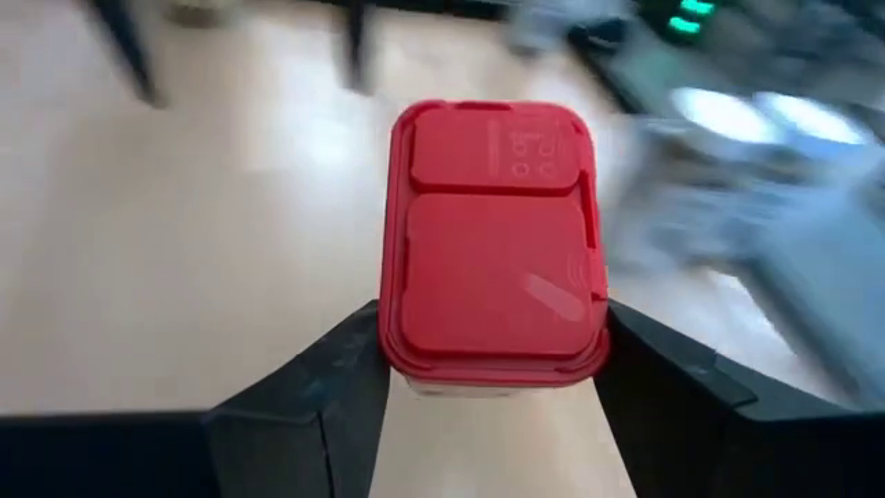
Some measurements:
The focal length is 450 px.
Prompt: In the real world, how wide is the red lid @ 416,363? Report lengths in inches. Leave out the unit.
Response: 1.7

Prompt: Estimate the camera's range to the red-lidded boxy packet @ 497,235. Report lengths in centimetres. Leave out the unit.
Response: 8.9

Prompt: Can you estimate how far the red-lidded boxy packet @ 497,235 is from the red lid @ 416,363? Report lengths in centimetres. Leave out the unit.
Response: 2.9

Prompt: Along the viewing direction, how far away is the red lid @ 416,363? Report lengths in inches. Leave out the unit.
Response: 3.3

